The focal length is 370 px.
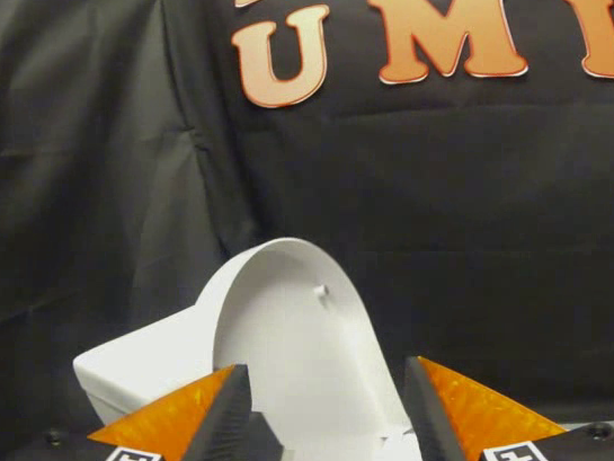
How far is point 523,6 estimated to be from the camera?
2.363 feet

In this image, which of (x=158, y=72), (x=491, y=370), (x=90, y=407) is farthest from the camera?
(x=158, y=72)

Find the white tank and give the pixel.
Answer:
[142, 363]

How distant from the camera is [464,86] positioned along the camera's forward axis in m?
0.860

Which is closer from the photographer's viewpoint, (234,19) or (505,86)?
(505,86)

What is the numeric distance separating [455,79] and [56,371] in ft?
4.608

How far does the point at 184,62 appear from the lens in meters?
1.171

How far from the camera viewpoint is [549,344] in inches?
34.56

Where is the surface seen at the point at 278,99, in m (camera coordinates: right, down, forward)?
(-0.095, -0.475, 1.107)

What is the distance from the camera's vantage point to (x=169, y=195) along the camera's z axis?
113.7 centimetres

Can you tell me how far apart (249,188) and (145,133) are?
41.1 centimetres

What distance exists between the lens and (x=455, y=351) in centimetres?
101.1

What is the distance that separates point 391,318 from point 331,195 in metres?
0.470

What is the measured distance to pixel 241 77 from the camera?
45.33 inches

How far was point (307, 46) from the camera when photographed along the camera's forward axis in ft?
3.364

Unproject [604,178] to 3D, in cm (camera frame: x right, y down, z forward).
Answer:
(78.7, -15.4, 74.0)

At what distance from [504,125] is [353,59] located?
48.7 cm

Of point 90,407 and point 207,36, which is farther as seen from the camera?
point 207,36
